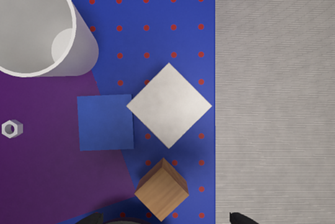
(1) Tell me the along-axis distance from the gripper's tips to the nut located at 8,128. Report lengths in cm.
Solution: 10.5 centimetres
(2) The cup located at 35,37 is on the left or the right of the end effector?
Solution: Left
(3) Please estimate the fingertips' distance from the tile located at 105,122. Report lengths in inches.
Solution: 5.4 inches
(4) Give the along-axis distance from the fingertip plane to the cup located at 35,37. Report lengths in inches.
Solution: 3.0 inches
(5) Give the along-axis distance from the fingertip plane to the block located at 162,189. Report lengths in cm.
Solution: 6.3 centimetres
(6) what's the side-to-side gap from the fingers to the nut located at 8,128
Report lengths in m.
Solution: 0.198 metres left
